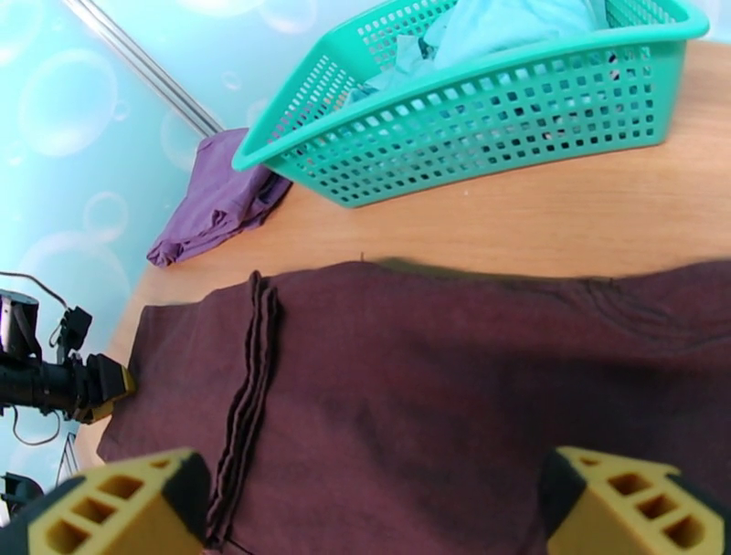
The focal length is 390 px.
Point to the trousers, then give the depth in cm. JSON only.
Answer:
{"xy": [438, 382], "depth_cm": 18.3}

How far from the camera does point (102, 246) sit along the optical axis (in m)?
0.611

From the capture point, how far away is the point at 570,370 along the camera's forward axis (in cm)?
14.9

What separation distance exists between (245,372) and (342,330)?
0.087 meters

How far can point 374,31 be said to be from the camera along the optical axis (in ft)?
1.186

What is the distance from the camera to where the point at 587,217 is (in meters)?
0.202

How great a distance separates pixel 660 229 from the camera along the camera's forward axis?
6.67 inches

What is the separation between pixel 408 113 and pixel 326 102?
190 millimetres

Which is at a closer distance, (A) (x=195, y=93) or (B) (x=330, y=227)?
(B) (x=330, y=227)

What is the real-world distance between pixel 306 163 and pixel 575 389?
0.225 m

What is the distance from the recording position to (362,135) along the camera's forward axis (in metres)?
0.231

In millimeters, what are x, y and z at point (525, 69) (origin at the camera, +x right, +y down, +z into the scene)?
(78, -112, 162)

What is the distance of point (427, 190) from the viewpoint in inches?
11.52

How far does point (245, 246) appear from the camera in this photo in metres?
0.412

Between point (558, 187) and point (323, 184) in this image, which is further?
point (323, 184)

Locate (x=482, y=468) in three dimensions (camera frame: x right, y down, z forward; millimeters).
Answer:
(47, 80, 150)

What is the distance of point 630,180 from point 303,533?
290mm
